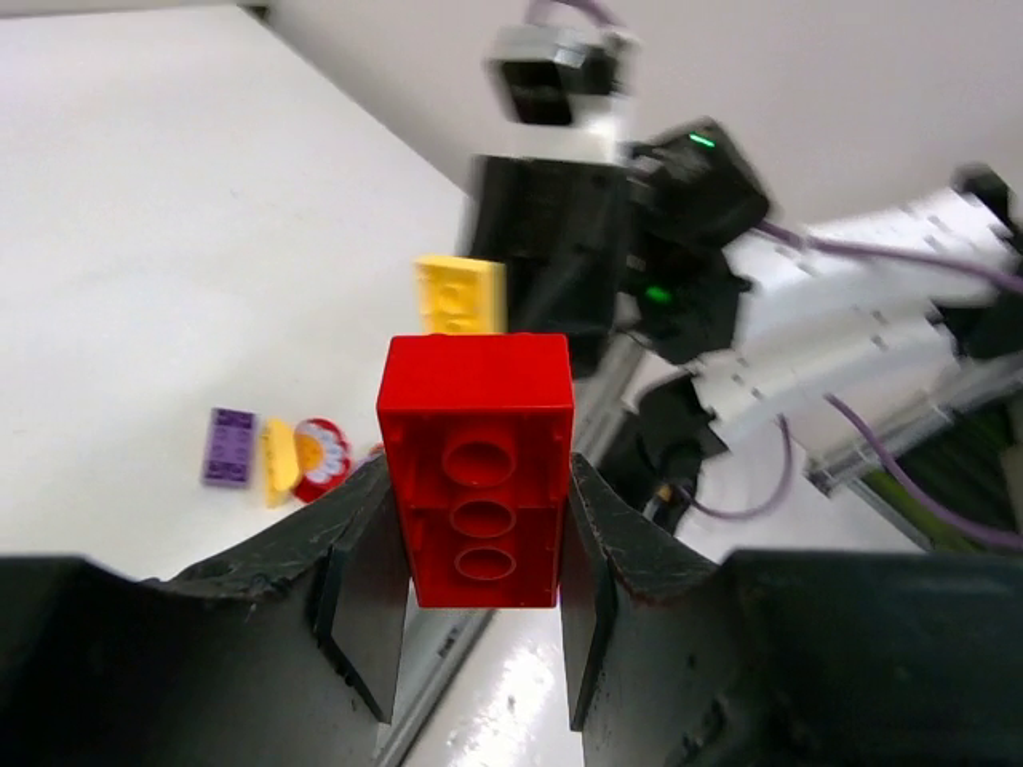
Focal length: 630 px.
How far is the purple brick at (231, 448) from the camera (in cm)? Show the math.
Physical size ≈ 3.1 cm
Edge pixels: (207, 446), (251, 451)
Size in pixels = √((251 - 207)² + (451 - 446)²) = 44 px
Distance = focal length × physical size / size in pixels = 630 × 3.1 / 44 = 44.4 cm
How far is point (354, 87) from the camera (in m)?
0.909
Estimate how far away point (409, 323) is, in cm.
66.4
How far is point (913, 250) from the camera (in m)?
0.409
